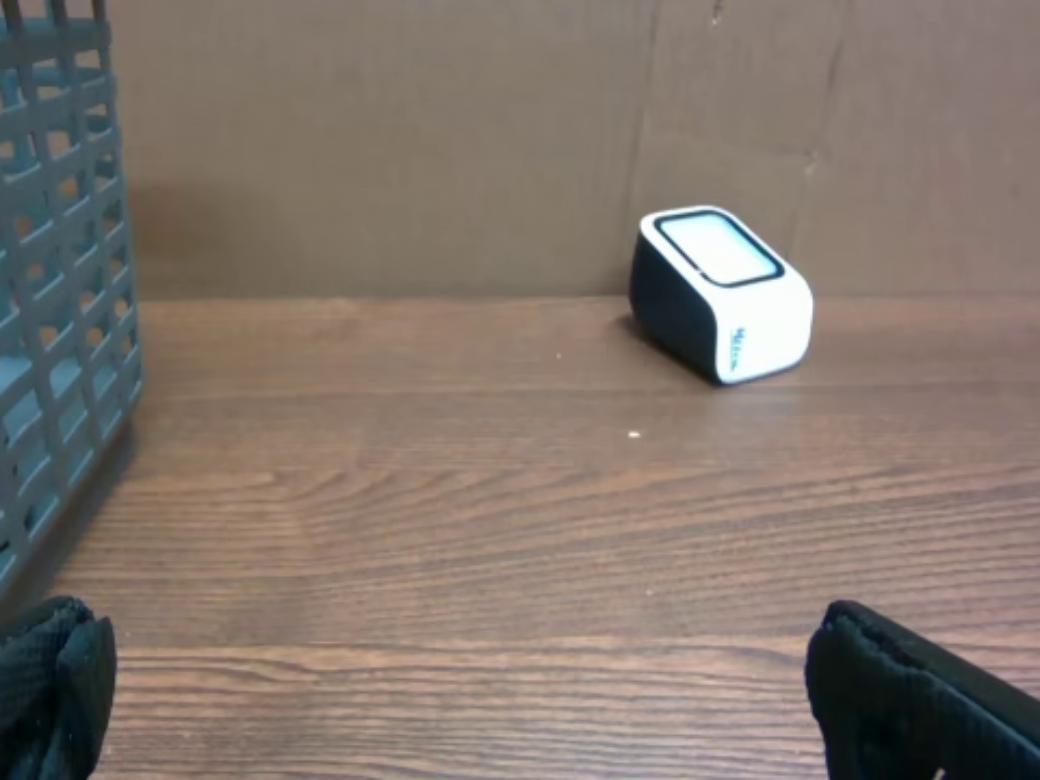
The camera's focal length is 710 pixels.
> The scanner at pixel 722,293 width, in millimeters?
147 mm
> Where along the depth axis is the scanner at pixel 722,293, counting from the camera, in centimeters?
46.9 cm
